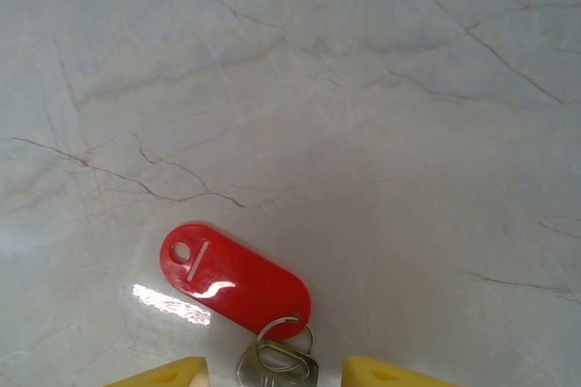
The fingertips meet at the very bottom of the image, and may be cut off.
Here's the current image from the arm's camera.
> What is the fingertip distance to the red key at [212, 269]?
36 mm
